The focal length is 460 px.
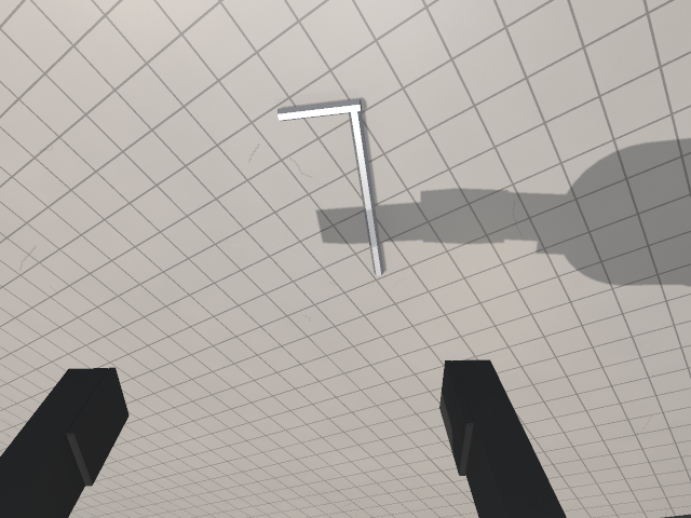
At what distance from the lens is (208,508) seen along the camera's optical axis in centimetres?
44.4

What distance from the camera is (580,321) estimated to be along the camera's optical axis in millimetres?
233

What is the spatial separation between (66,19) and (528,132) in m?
0.173

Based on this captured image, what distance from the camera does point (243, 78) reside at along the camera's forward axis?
0.561 ft

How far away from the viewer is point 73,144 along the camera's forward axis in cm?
19.7

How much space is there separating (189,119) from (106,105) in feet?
0.110

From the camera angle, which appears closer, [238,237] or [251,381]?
[238,237]

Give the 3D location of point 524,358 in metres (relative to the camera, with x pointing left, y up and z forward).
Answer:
(-0.099, -0.056, 0.256)

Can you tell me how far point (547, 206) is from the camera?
193mm

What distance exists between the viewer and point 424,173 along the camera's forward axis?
18.9cm

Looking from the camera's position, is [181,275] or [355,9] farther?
[181,275]

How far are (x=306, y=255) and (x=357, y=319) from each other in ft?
0.166

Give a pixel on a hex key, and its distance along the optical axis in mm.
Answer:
(360,157), 182 mm

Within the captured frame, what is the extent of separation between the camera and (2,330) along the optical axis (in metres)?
0.290

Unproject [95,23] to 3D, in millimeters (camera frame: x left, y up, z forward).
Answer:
(89, 84, 164)

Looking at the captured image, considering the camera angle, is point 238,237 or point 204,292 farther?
point 204,292

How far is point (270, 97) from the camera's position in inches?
6.88

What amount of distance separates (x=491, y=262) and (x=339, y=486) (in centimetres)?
26.2
